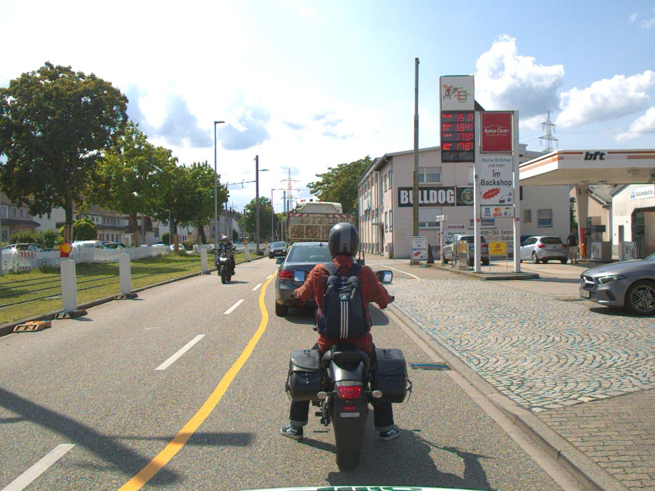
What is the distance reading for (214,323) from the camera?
12299mm

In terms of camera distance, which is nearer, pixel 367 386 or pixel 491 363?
pixel 367 386

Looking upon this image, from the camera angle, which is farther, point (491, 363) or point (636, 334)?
point (636, 334)

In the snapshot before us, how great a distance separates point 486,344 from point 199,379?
14.2 feet

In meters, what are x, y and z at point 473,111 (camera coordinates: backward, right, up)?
(-25.56, 5.65, 4.94)

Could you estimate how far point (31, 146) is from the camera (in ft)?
127

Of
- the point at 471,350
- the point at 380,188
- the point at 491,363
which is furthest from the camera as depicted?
the point at 380,188

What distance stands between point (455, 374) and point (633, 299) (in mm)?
6115

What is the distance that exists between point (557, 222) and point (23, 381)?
57807 mm

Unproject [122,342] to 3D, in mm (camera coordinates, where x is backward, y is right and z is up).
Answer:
(-10307, -3190, -1440)

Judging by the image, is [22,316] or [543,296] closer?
[22,316]

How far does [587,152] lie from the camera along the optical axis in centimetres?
2848

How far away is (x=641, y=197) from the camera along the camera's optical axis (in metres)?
45.5

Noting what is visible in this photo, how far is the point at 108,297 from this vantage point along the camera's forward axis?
709 inches

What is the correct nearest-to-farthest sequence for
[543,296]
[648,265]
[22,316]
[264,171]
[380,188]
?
[648,265]
[22,316]
[543,296]
[380,188]
[264,171]

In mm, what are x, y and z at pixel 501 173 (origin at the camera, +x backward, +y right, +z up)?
(-25648, 6764, 2662)

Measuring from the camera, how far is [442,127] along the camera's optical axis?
83.7ft

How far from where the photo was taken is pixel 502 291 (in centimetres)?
1770

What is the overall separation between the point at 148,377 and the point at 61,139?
33950 mm

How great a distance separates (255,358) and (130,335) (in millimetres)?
3315

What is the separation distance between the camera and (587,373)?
7.35 m

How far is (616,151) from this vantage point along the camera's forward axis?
28.5 m

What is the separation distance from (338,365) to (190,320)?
348 inches
